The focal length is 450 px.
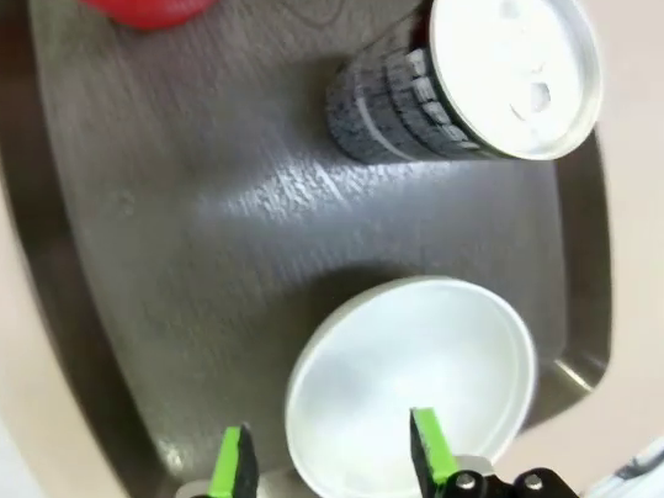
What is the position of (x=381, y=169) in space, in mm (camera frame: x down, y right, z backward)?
(-37, 23, -205)

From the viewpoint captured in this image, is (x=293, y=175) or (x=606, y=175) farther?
(x=606, y=175)

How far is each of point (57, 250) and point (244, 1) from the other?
0.133 m

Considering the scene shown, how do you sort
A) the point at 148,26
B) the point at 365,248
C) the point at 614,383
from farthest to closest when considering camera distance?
the point at 614,383 > the point at 365,248 > the point at 148,26

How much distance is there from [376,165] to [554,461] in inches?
12.04

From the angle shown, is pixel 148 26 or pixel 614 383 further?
pixel 614 383

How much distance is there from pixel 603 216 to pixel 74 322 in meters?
0.281

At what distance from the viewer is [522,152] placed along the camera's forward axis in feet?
0.342

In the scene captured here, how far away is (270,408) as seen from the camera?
0.212 metres

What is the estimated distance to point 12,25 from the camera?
14.0 cm

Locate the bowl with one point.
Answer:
(412, 381)

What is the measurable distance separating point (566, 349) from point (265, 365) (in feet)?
0.665

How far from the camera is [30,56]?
14.7cm

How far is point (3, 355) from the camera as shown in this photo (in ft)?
0.552

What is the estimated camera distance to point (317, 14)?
0.179 metres

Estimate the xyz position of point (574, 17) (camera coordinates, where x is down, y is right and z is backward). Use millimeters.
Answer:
(-64, 68, -100)

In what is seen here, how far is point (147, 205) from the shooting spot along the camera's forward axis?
17.5 cm

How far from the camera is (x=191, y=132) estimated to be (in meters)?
0.175

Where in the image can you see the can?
[476,75]
